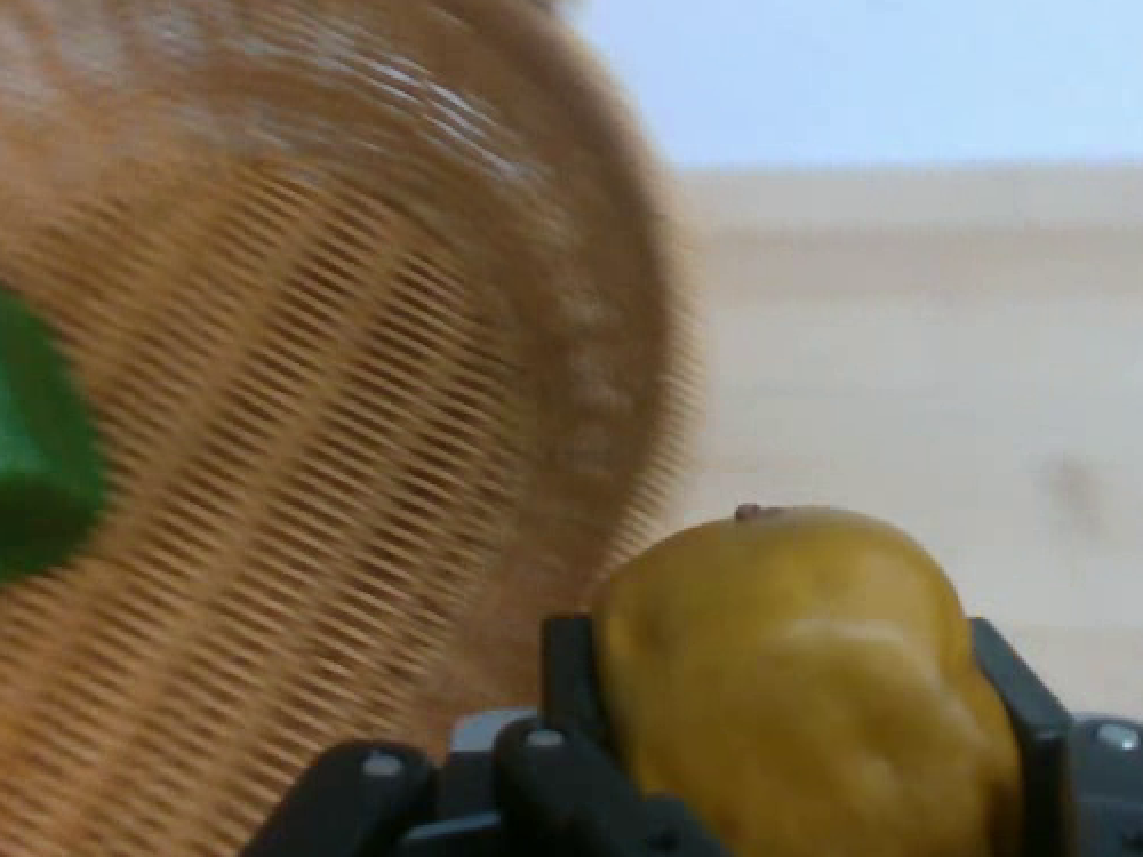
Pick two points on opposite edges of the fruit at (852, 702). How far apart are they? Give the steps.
True size ≈ 4.2 cm
Edges: (610, 716), (996, 694)
Size in the image = √((996 - 610)² + (716 - 694)²) = 387 px
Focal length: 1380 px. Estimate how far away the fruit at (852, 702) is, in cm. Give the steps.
Distance from the camera = focal length · true size / size in the image = 1380 · 4.2 / 387 = 15.0 cm
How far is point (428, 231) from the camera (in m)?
0.419
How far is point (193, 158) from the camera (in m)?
0.428
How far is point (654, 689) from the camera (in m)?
0.155
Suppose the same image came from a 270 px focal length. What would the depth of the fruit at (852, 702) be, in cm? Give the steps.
Distance from the camera = focal length · true size / size in the image = 270 · 4.2 / 387 = 2.9 cm
